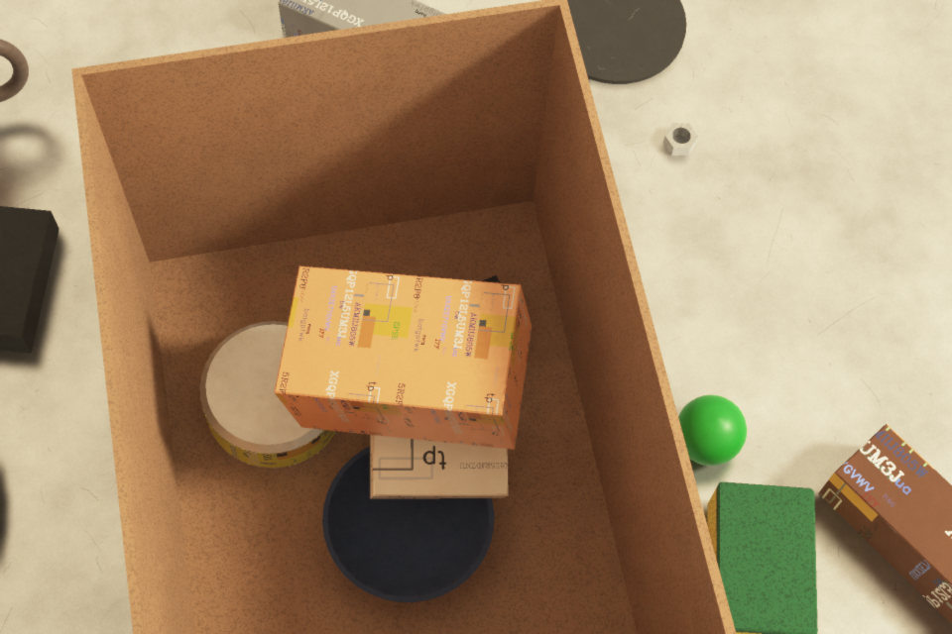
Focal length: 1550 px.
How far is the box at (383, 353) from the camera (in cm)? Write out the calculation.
Actual size ≈ 13.1 cm
Opposite edges: (284, 343), (525, 368)
Size in the image = √((525 − 284)² + (368 − 343)²) = 242 px
Depth = focal length × actual size ÷ size in the image = 1550 × 13.1 ÷ 242 = 83.9 cm
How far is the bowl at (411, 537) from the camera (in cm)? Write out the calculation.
Actual size ≈ 9.6 cm
Opposite edges: (325, 500), (477, 566)
Size in the image = √((477 − 325)² + (566 − 500)²) = 166 px
Depth = focal length × actual size ÷ size in the image = 1550 × 9.6 ÷ 166 = 89.6 cm
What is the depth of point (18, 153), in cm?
102.3
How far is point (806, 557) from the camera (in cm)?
88.7
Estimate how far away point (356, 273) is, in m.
0.834
